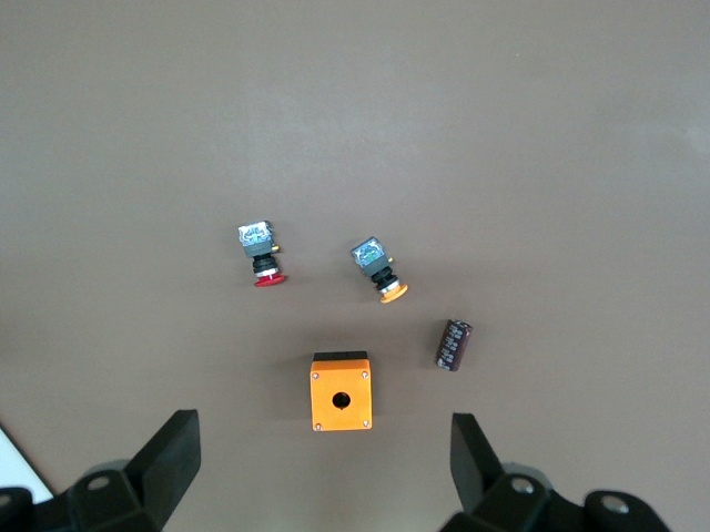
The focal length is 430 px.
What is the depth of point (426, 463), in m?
0.604
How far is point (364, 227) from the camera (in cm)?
54.4
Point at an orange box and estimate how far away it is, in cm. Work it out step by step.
Position in the image: (341, 376)
Edges: (340, 353), (342, 429)
Apparent span = sqrt((342 - 340)^2 + (429 - 353)^2) = 76 px
Physical span ≈ 9.3 cm
Depth = focal length * physical span / apparent span = 430 * 9.3 / 76 = 52.6 cm
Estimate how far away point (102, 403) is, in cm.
57.4
